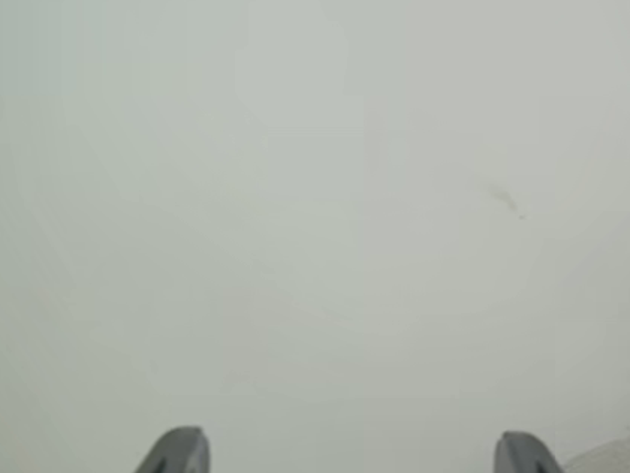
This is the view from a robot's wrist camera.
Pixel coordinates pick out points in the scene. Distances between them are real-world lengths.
the spot at (35, 270) distance from the spot at (180, 114)	192 mm
the spot at (180, 114) distance from viewpoint	620 mm
the spot at (605, 340) depth value	630 mm
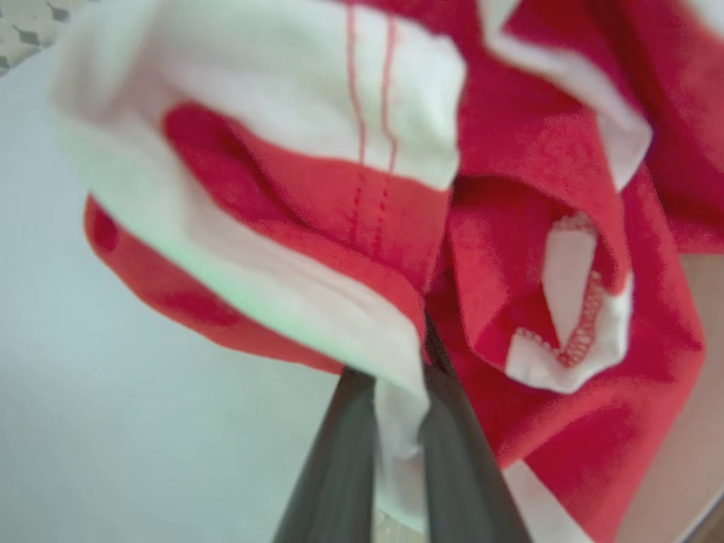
the spot at (48, 358) distance from the spot at (13, 218)	53 mm
the spot at (54, 331) distance from viewpoint	141 mm
the spot at (60, 292) depth value	141 mm
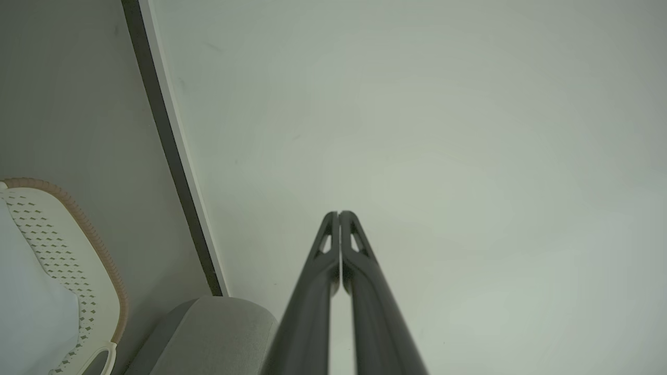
the spot at (356, 77) distance from the basket at pixel (63, 260)	631 mm
the basket at pixel (63, 260) distance from viewpoint	356 mm
the spot at (597, 316) depth value	952 mm
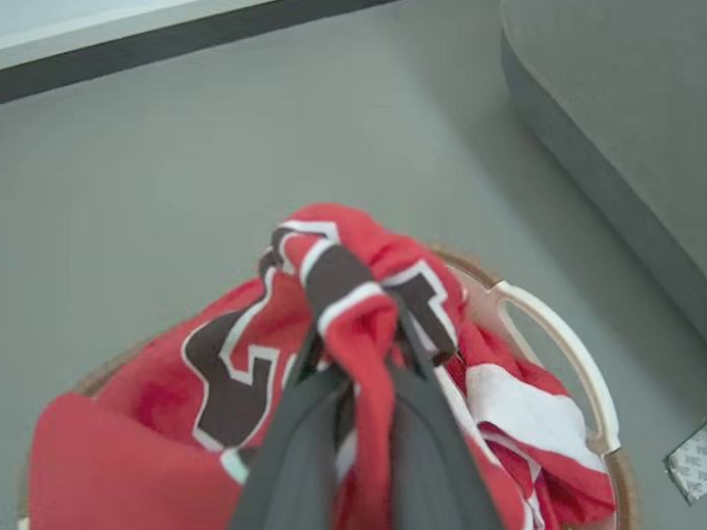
the basket at pixel (571, 349) distance from the spot at (442, 73)	432 mm
the basket at pixel (571, 349) distance from viewpoint	272 mm
the spot at (442, 73) depth value	603 mm
